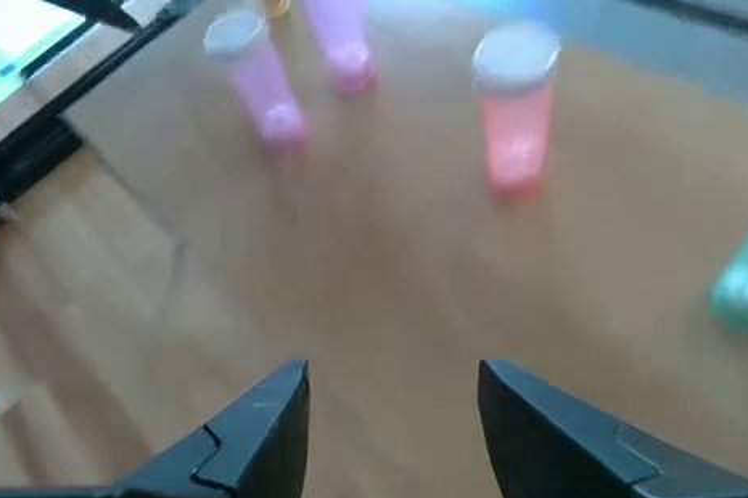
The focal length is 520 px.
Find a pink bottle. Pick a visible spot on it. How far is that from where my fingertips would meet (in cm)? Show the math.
Where the fingertips would meet: at (404, 377), depth ≈ 10.9 cm
Pink bottle: at (237, 40), depth ≈ 21.1 cm
Ahead = object depth − fingertip depth = 21.1 − 10.9 = 10.2 cm
Right of the fingertips ≈ -5.8 cm
Down from the fingertips ≈ -12.0 cm
Straight-line distance = √(ahead² + right² + down²) = √(10.2² + (-5.8)² + (-12.0)²) = 16.8 cm
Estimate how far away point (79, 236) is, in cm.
49.3
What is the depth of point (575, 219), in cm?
20.2
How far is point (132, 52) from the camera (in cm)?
60.2
